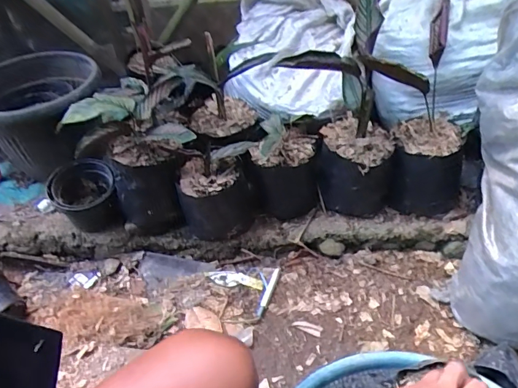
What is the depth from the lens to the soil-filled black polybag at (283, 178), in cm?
98.2
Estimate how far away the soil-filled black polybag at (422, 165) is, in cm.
96.3
